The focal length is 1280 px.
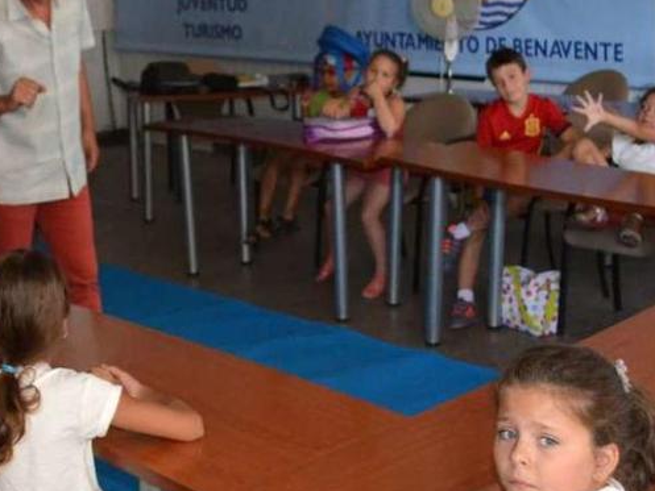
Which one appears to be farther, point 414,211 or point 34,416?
point 414,211

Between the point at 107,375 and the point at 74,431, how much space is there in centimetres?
27

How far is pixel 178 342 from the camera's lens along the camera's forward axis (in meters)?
2.78

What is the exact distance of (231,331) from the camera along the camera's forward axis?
5.03 metres

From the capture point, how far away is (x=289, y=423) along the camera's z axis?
2314 millimetres

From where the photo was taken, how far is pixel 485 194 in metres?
5.20

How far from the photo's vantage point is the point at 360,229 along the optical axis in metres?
6.70

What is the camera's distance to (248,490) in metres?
2.02

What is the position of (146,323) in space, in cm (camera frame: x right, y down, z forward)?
(-74, 32, 520)

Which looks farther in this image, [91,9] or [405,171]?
[91,9]

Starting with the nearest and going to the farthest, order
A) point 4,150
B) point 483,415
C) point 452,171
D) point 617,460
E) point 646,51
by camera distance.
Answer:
point 617,460
point 483,415
point 4,150
point 452,171
point 646,51

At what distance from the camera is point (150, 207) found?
7138 millimetres

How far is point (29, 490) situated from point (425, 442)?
67 cm

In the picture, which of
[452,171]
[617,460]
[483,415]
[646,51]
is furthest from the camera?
[646,51]

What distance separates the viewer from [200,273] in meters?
6.00

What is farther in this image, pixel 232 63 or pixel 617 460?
pixel 232 63

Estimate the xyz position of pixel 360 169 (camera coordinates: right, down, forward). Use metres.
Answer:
(0.14, -0.32, 5.31)

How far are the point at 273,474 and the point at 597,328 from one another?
3.19m

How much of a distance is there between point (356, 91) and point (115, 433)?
3.58 m

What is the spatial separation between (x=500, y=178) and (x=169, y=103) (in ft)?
11.8

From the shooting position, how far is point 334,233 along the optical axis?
523 centimetres

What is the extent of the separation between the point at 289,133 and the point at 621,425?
3.96 meters

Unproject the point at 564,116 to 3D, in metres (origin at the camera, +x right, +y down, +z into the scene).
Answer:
(1.02, -0.56, 5.53)
